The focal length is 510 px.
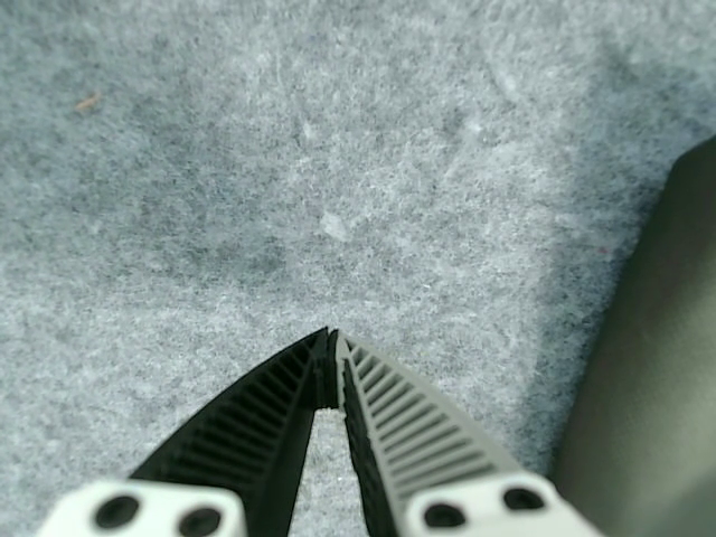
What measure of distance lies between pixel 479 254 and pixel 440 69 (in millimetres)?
44

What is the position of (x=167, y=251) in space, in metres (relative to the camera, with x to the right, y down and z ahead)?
(-0.045, -0.003, 0.127)

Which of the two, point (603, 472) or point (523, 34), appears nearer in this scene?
point (523, 34)

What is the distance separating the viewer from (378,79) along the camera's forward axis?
4.24 inches

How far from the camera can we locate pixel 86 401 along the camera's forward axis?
148mm

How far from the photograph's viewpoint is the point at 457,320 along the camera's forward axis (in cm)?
13.3

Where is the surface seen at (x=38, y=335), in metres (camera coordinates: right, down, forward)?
(-0.084, 0.019, 0.139)

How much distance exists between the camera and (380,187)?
0.386 ft

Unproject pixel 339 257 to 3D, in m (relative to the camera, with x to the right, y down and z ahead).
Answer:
(-0.002, -0.001, 0.125)

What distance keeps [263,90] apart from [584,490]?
14.0 centimetres

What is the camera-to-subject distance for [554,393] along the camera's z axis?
5.71 inches

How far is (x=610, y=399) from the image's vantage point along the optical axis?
0.137 meters

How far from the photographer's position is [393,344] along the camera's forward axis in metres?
0.136

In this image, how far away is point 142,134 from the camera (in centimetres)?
11.5

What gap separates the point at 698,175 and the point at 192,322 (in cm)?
12.7

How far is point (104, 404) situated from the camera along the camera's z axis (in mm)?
148

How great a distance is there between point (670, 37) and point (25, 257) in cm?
15.6

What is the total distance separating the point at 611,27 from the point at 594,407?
9.7cm

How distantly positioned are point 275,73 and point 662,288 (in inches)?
4.06
